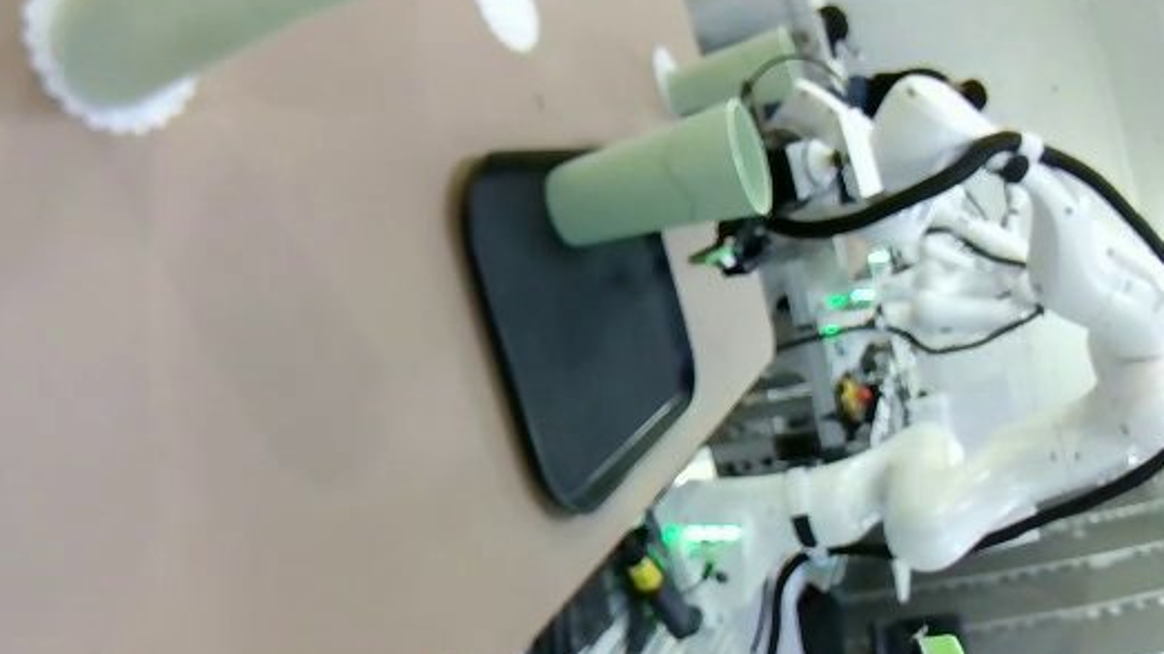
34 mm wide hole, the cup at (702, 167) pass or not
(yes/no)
no
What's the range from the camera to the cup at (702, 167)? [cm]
55.2 cm
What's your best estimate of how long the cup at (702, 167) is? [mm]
171 mm
